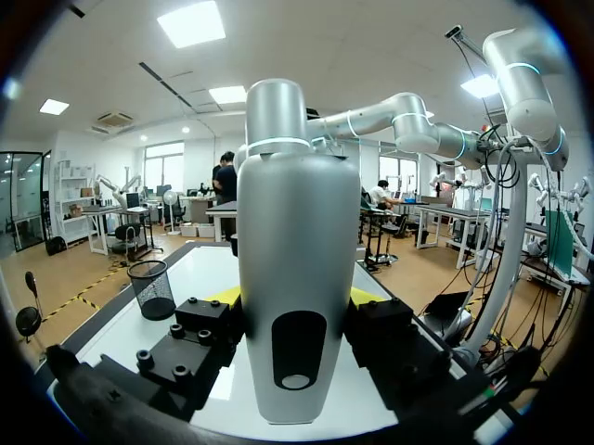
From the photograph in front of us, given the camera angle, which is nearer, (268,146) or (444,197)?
(268,146)

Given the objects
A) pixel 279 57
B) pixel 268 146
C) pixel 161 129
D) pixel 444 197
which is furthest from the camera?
pixel 444 197

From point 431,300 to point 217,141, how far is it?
5.873 metres

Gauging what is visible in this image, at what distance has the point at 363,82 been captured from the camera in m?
2.348

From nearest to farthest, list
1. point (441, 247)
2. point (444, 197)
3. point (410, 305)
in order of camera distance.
point (410, 305) < point (441, 247) < point (444, 197)

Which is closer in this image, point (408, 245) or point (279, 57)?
point (279, 57)

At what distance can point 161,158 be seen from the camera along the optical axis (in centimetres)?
494.2

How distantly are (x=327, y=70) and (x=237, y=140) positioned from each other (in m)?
3.588

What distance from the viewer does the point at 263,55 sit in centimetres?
175.7

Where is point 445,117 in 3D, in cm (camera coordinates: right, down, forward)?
(318.5, -211.6, 287.0)

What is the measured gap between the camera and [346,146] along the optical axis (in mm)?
5080

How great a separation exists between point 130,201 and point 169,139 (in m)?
3.591

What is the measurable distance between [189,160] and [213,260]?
18.312 feet

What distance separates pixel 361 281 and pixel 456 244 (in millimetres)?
3392

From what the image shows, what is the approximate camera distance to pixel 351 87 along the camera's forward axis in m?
2.583

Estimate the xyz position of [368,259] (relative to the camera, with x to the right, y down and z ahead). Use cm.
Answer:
(95.3, 57.2, 245.8)

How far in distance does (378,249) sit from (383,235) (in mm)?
1645

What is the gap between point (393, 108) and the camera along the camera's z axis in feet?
1.569

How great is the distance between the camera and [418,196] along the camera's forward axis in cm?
387.7

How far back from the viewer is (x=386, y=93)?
2566mm

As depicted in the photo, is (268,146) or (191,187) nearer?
(268,146)

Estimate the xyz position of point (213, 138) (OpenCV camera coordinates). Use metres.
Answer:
(-2.386, -2.249, 5.004)

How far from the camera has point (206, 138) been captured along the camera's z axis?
16.382ft
